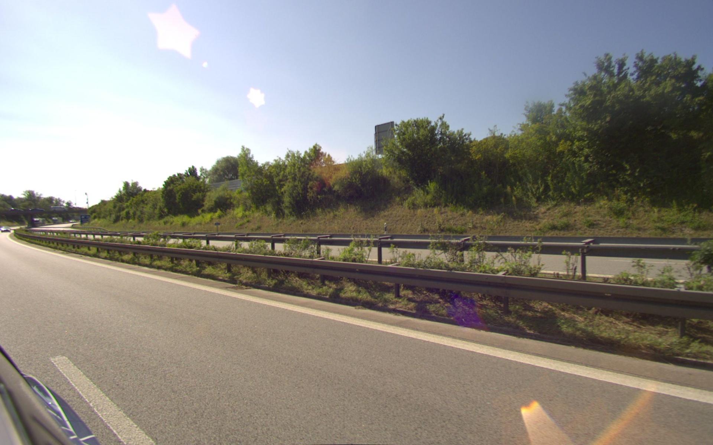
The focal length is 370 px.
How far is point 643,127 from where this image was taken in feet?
60.3

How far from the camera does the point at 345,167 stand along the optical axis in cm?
3989

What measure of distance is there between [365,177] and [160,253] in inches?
859

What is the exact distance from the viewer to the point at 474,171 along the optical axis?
25834mm

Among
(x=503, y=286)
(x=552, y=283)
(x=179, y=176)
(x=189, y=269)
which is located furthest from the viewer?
(x=179, y=176)

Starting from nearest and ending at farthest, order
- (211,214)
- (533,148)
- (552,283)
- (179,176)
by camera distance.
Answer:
(552,283) → (533,148) → (211,214) → (179,176)

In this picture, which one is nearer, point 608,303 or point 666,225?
point 608,303

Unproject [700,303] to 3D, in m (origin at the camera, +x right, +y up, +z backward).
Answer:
(3.68, -0.84, -3.90)

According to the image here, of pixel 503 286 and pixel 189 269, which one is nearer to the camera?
pixel 503 286

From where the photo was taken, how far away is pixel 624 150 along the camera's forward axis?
64.5 ft

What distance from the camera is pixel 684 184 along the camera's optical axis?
18153mm

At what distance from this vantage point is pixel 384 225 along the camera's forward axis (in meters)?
27.9

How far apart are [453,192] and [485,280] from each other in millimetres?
22240

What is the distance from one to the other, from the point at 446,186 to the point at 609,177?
9.88 metres

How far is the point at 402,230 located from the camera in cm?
2623

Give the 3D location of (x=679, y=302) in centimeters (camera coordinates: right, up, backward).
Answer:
(353, -85, -399)

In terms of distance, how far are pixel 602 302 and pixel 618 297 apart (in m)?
0.18

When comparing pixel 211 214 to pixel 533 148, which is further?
pixel 211 214

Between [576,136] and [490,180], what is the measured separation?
21.2ft

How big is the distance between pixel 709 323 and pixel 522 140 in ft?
65.1

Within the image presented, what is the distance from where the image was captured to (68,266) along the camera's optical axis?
15.6m

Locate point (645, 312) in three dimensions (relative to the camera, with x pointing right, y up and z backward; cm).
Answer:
(331, -100, -417)

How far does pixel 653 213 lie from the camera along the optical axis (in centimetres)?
1782
